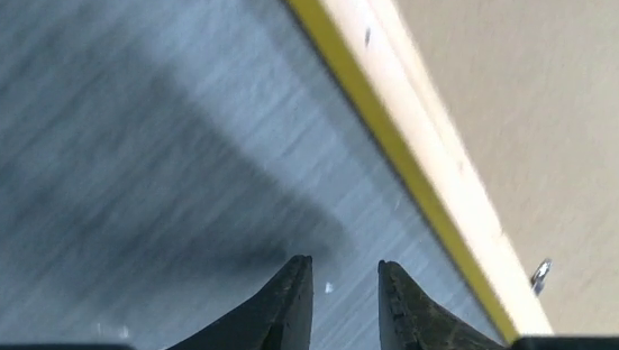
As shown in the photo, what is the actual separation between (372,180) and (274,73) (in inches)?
1.88

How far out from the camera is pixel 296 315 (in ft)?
0.354

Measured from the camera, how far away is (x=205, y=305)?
0.145 meters

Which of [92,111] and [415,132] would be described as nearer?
[92,111]

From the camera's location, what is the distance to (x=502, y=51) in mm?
156

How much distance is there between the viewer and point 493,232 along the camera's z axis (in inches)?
7.26

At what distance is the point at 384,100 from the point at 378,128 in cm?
1.0

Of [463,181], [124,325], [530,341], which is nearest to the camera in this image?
[530,341]

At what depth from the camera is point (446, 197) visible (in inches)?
6.47

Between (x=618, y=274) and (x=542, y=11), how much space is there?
0.168m

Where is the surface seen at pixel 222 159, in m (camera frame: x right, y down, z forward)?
(-0.022, -0.004, 0.131)

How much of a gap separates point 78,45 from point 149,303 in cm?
7.0

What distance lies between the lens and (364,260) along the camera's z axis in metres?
0.165

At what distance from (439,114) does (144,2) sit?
3.52 inches

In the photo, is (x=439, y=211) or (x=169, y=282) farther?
(x=439, y=211)

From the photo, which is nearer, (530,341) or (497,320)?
(530,341)

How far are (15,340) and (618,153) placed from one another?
0.231m

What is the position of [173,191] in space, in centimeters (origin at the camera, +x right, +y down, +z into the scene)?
(-3.5, 0.4, 12.8)

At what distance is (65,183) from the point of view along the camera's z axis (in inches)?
4.59

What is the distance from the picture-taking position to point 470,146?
0.538 ft

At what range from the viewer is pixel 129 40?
0.112 metres

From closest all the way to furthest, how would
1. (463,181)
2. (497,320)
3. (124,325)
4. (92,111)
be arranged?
1. (92,111)
2. (124,325)
3. (463,181)
4. (497,320)

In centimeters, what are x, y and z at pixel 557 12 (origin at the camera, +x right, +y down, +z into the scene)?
(8.3, -5.5, 15.9)
